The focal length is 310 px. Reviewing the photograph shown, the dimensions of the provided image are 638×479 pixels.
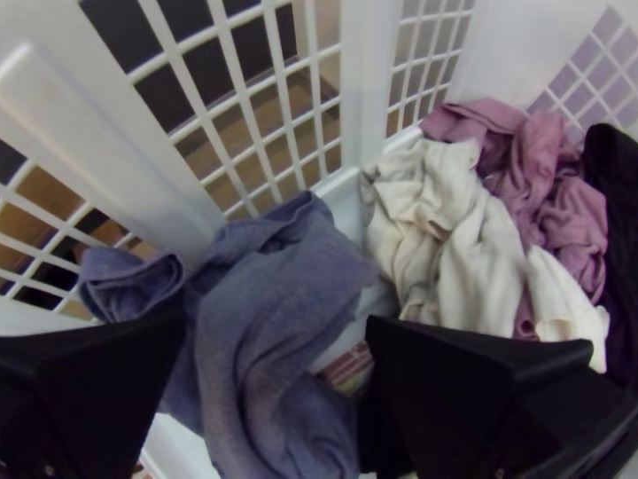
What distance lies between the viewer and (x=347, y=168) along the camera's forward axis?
226mm

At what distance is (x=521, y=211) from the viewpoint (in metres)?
0.188

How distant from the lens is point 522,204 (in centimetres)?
18.9

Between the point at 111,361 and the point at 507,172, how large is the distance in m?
0.267

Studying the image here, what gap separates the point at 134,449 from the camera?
0.057m

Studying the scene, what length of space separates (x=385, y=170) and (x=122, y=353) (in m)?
0.208

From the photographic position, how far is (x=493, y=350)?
2.17 inches

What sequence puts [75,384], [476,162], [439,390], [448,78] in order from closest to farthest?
[75,384] < [439,390] < [476,162] < [448,78]

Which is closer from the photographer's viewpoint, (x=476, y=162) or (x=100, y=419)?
(x=100, y=419)

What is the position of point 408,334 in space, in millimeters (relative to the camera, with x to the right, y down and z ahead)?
(27, 27, 83)

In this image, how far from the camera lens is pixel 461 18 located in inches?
6.98

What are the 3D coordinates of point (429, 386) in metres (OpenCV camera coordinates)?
(0.030, 0.038, 0.070)

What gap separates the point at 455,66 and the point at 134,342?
299mm

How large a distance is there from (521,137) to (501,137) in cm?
2.1

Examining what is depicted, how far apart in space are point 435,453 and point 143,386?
0.082m

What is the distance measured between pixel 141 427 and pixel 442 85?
30.4 centimetres

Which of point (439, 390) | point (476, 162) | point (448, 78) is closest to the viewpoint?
point (439, 390)

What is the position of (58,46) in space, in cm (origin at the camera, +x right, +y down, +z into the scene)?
(-7.6, -6.1, 5.3)

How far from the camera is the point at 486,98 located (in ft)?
0.765

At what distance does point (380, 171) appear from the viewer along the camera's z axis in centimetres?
22.5

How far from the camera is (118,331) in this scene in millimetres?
61
